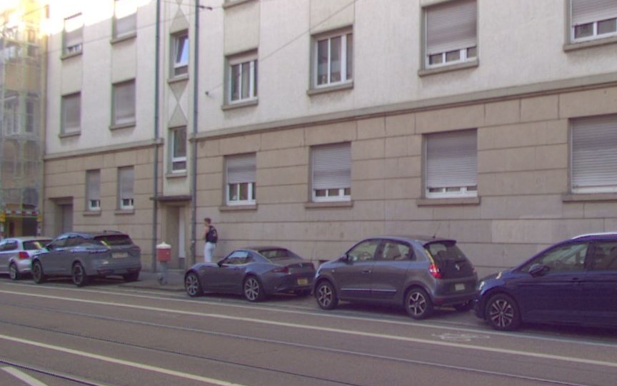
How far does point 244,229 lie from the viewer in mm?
23092

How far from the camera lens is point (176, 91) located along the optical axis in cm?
2634

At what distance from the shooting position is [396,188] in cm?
1852

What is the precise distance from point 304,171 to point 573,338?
11607 millimetres

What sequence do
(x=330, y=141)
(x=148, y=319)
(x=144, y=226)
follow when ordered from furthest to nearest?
(x=144, y=226) > (x=330, y=141) > (x=148, y=319)

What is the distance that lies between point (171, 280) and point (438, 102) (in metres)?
11.1

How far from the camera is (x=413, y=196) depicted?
59.4 ft

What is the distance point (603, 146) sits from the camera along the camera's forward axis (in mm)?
14622

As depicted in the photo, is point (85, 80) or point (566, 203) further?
point (85, 80)

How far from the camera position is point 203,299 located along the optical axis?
60.3ft

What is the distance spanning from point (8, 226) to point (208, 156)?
15180 mm

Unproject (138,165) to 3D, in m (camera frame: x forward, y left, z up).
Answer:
(27.80, 6.15, 0.97)

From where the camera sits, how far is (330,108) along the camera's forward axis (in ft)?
67.5

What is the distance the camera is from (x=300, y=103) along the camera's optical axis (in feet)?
70.6

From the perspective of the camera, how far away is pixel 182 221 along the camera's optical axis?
1045 inches

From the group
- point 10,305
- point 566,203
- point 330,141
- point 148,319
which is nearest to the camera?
point 148,319

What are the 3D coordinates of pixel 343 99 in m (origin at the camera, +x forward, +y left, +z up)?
(20.20, -1.02, 2.56)

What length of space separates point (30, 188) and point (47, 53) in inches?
230

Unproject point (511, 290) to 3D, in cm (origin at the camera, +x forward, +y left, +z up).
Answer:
(1141, -336, -156)

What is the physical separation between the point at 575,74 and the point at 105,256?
14612 millimetres

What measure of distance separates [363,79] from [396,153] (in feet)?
7.90

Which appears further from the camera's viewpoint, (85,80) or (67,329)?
(85,80)

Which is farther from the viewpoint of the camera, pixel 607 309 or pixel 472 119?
pixel 472 119
